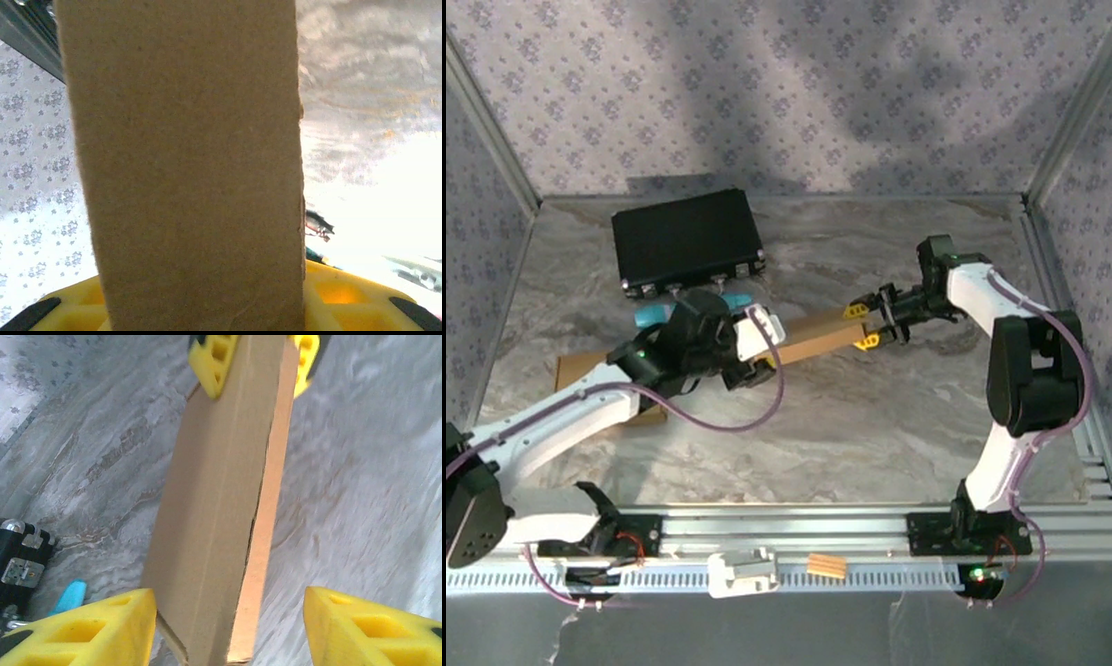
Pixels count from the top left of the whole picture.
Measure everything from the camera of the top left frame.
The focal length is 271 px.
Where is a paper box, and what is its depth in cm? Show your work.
Position in the image: (186, 158)
Opposite edges: (79, 168), (302, 161)
Size in the image = √((302 - 79)² + (168 - 161)²) = 223 px
Real size ≈ 4.6 cm
Depth = focal length × real size / size in the image = 271 × 4.6 / 223 = 5.6 cm
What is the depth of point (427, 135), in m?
0.16
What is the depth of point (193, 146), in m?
0.06
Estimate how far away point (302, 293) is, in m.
0.06
